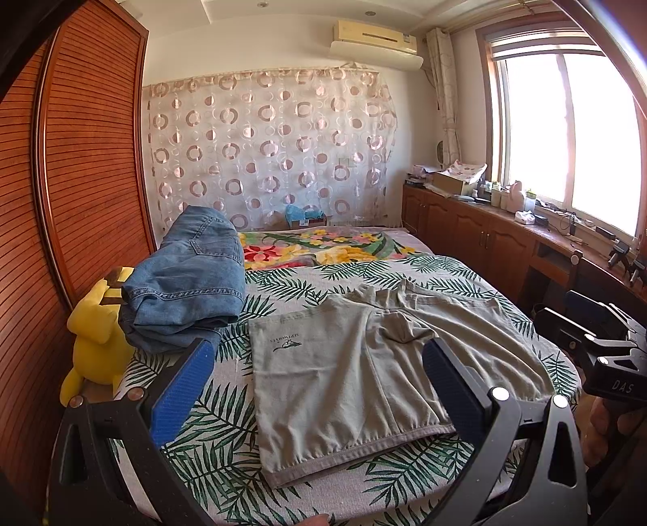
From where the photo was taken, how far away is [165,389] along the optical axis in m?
0.066

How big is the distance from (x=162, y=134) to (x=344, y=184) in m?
1.617

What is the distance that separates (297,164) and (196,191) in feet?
2.819

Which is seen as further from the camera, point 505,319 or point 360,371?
point 505,319

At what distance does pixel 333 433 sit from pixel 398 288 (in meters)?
0.272

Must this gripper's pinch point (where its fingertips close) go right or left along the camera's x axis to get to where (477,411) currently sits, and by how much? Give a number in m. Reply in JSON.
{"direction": "right", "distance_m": 0.050}

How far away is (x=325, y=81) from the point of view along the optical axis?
63.15 inches

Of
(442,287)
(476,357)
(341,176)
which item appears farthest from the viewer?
(341,176)

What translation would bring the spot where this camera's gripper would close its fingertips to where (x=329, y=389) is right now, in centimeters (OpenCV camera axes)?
(1.3, 8.8, 11.2)

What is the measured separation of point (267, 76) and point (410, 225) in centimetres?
176.6

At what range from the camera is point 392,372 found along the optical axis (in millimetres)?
259

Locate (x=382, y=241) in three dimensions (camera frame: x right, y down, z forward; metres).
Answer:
(0.357, -0.168, 1.342)

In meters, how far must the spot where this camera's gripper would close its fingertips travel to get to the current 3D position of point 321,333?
0.205

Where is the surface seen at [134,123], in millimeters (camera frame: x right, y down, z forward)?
(-861, -701, 780)

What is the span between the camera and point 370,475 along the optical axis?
0.159 meters

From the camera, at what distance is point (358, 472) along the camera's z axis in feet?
0.533

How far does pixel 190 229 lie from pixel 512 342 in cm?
56.2

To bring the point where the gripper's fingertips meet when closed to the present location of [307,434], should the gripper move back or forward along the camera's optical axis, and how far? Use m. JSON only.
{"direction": "forward", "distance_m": 0.062}

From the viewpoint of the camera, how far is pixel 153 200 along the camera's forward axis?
1.754 metres

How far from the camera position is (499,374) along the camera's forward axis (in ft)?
0.760

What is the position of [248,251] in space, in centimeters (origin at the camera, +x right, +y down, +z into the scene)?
(-33.9, -10.0, 119.2)

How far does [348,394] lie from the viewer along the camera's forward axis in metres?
0.233

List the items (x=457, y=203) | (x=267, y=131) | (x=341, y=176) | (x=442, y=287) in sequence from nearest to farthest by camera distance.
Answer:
(x=442, y=287), (x=457, y=203), (x=267, y=131), (x=341, y=176)

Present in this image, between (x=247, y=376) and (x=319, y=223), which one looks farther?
(x=319, y=223)

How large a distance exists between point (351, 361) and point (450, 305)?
20.5cm

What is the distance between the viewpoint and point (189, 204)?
1844 millimetres

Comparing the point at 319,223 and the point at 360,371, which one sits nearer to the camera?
the point at 360,371
